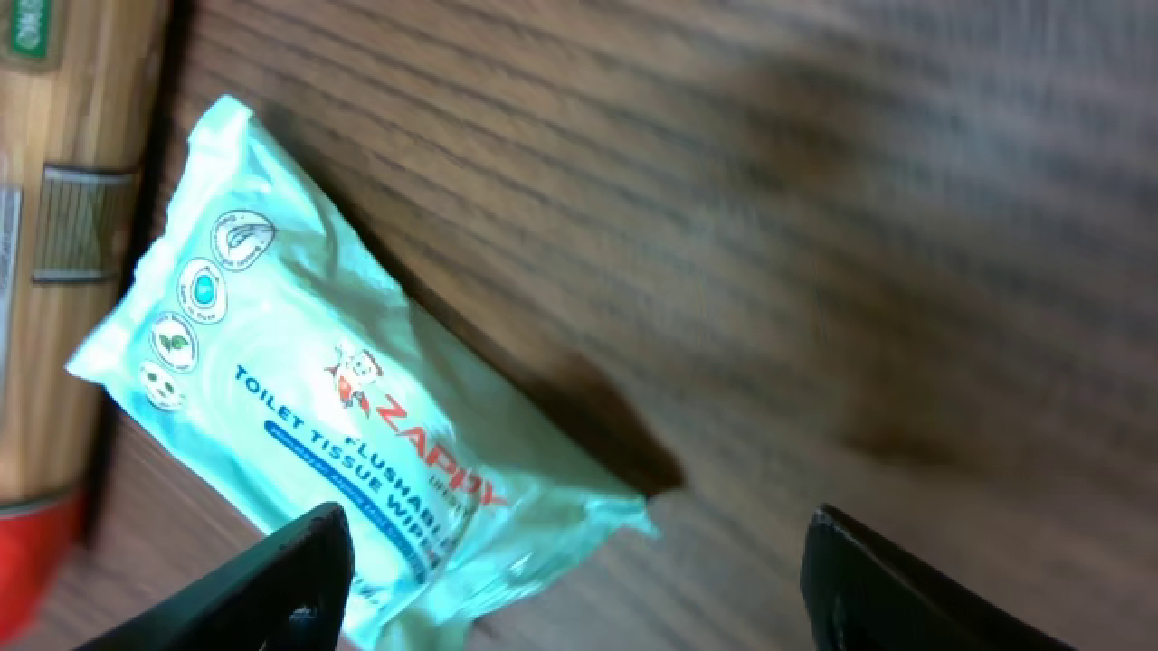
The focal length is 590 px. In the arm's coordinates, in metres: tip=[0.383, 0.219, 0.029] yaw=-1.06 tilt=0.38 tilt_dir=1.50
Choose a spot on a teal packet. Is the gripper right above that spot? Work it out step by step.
Teal packet: pixel (295, 380)
Where the gripper would land: (625, 448)
Offset right in the picture ≈ -0.063 m
Offset up in the picture ≈ 0.017 m
Picture right, in the arm's axes = (cos(yaw), sin(yaw)) = (cos(-1.06), sin(-1.06)) = (0.489, -0.872)
Picture up, in the arm's axes = (-sin(yaw), cos(yaw)) = (0.872, 0.489)
Move = offset right × picture right + offset up × picture up = -0.063 × (0.489, -0.872) + 0.017 × (0.872, 0.489) = (-0.016, 0.063) m
Target = tip + move = (0.383, 0.219) + (-0.016, 0.063) = (0.367, 0.282) m
Length of the move = √((-0.016)² + 0.063²) = 0.065 m
Lined up (within 0.02 m)? 0.065 ≥ 0.02, so no
